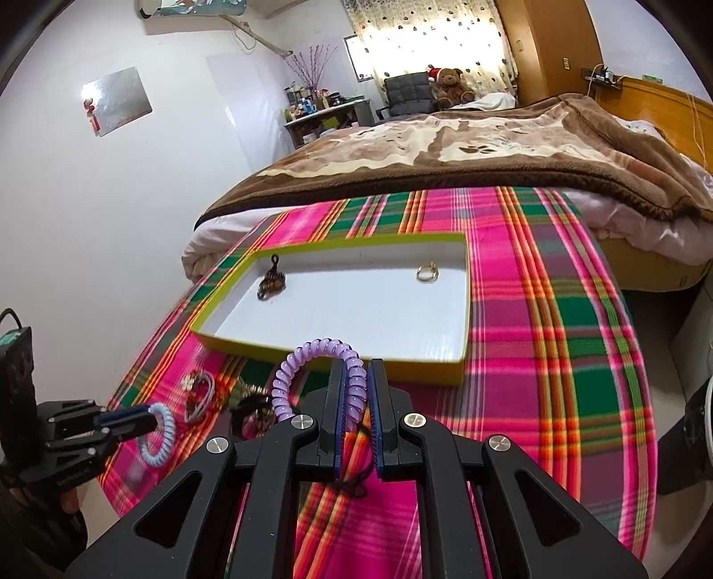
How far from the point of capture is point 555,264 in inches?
8.75

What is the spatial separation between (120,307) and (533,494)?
5.256 feet

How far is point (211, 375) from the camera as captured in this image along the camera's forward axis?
0.24 m

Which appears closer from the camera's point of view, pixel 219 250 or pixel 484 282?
pixel 484 282

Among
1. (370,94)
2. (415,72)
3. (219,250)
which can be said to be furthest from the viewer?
(370,94)

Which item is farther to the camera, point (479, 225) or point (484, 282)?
point (479, 225)

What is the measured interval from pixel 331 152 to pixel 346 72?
1808 mm

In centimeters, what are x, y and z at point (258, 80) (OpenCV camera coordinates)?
(-85.0, -193.8, 175.0)

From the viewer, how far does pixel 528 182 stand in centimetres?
42.5

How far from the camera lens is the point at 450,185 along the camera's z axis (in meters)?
0.51

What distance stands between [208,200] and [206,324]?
162.2 cm

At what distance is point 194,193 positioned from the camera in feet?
4.68

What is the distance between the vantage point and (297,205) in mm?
679

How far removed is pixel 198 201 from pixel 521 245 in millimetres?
1776

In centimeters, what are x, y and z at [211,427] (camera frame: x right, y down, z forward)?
(-12.9, 11.5, 20.2)

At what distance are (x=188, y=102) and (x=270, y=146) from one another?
891mm

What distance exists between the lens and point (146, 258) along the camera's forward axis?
3.868 ft

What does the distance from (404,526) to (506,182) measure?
561 millimetres

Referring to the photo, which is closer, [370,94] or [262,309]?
[262,309]

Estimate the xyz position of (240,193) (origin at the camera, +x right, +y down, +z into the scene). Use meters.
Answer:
(-0.376, -0.348, 0.807)

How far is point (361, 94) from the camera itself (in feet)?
7.01

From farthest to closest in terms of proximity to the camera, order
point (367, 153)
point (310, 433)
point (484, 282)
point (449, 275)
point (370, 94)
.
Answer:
point (370, 94) → point (367, 153) → point (449, 275) → point (484, 282) → point (310, 433)

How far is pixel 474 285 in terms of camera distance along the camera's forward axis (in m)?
0.24
